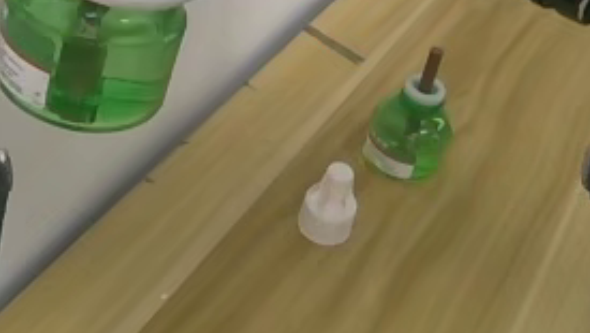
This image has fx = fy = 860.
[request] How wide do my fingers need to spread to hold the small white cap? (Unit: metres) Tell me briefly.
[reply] Probably around 0.026 m.
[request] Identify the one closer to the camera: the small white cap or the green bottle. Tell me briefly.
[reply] Going with the green bottle.
